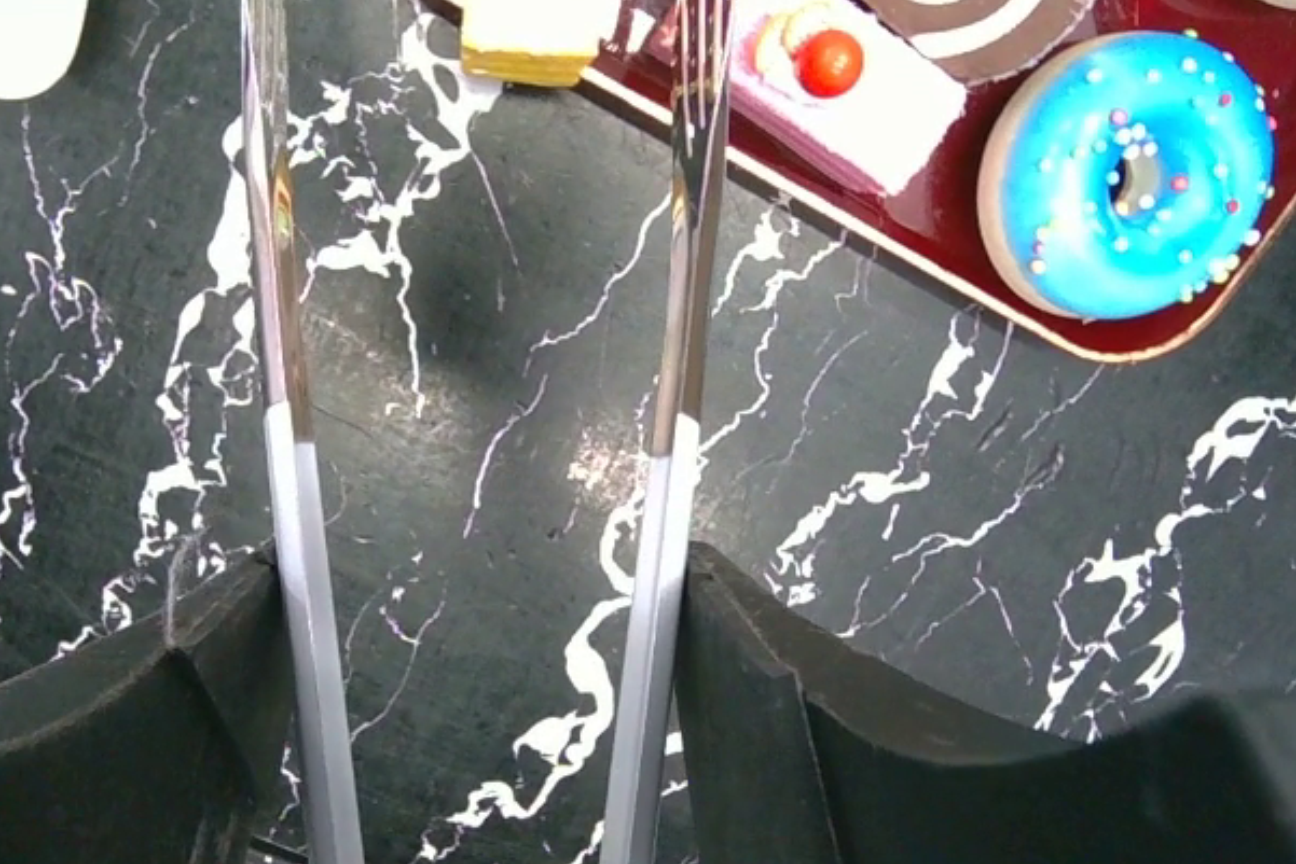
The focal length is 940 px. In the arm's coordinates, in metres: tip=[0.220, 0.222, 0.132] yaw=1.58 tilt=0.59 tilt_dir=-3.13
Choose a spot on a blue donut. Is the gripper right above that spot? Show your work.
Blue donut: at (1126, 175)
Going straight down, the gripper lands at: (503, 392)
Offset right in the picture ≈ 0.150 m
Offset up in the picture ≈ 0.059 m
Picture right, in the arm's axes = (cos(yaw), sin(yaw)) = (cos(1.58), sin(1.58)) = (-0.009, 1.000)
Picture up, in the arm's axes = (-sin(yaw), cos(yaw)) = (-1.000, -0.009)
Move = offset right × picture right + offset up × picture up = 0.150 × (-0.009, 1.000) + 0.059 × (-1.000, -0.009) = (-0.060, 0.149) m
Goal = tip + move = (0.220, 0.222) + (-0.060, 0.149) = (0.160, 0.371) m
Length of the move = √((-0.060)² + 0.149²) = 0.161 m
Lined up (within 0.02 m)? 0.161 ≥ 0.02, so no
